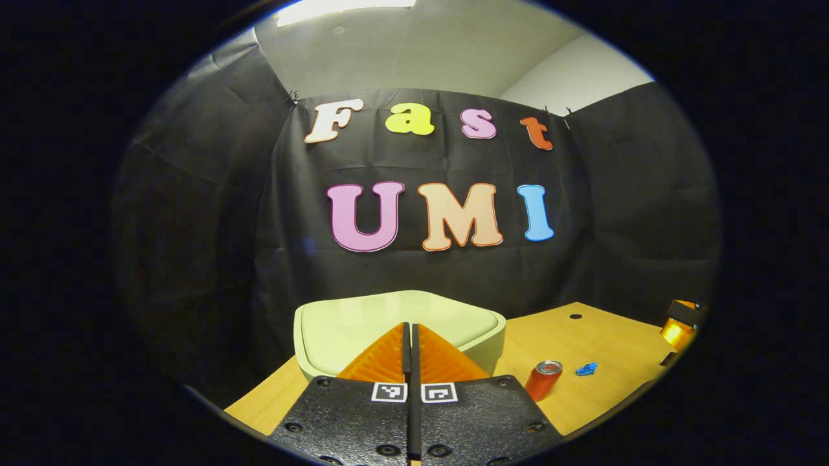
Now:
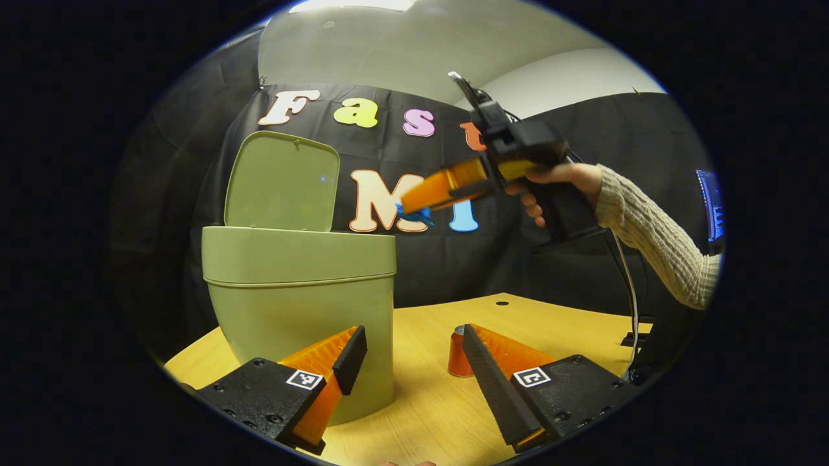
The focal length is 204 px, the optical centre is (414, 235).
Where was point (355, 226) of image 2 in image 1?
[428, 246]
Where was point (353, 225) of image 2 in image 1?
[427, 245]
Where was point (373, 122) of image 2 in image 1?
[429, 128]
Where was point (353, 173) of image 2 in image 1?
[420, 188]
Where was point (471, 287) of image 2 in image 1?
[545, 297]
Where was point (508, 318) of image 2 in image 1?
[579, 334]
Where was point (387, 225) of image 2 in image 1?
[462, 241]
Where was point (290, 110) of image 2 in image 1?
[336, 124]
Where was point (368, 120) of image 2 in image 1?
[423, 126]
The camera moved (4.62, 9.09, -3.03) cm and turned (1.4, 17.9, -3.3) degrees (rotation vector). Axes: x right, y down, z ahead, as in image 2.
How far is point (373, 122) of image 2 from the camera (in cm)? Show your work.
In image 1: (429, 128)
Lens distortion: too large to triangulate
Depth ≈ 82.0 cm
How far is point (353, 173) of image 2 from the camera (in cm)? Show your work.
In image 1: (420, 188)
Lens distortion: too large to triangulate
Depth ≈ 77.7 cm
